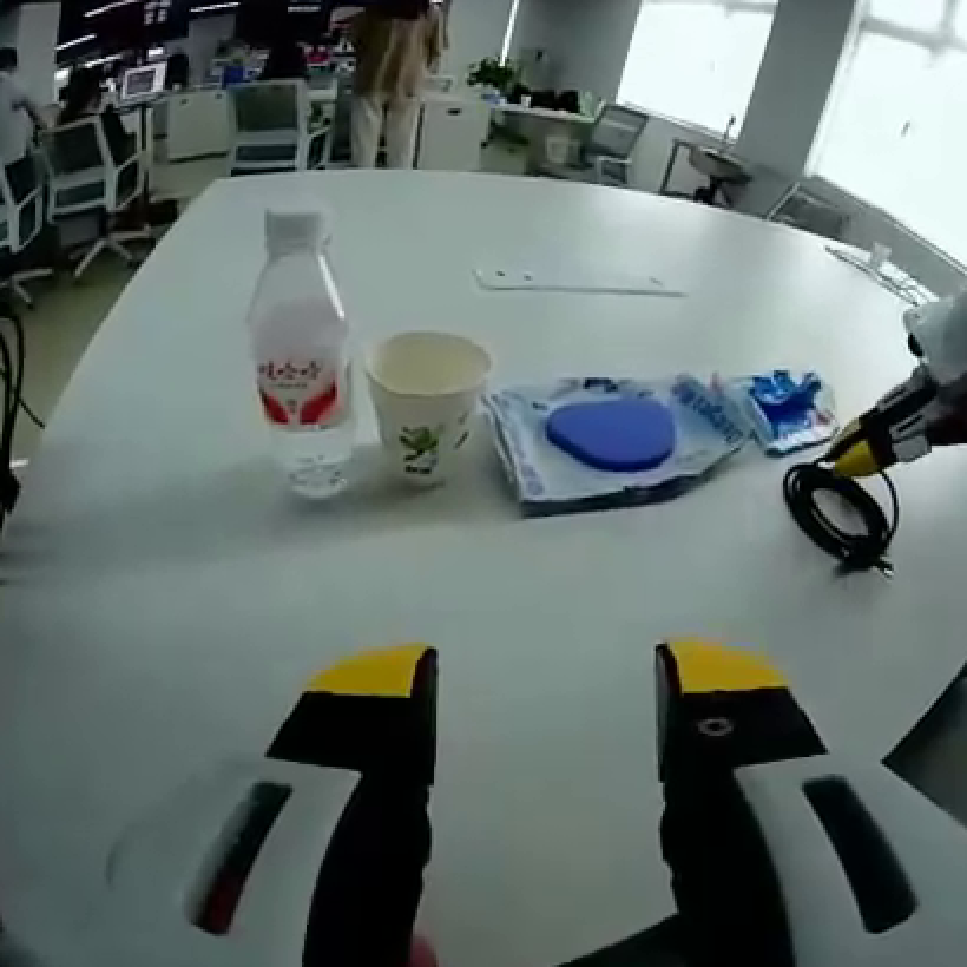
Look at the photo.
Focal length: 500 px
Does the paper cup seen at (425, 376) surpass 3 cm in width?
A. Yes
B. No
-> A. Yes
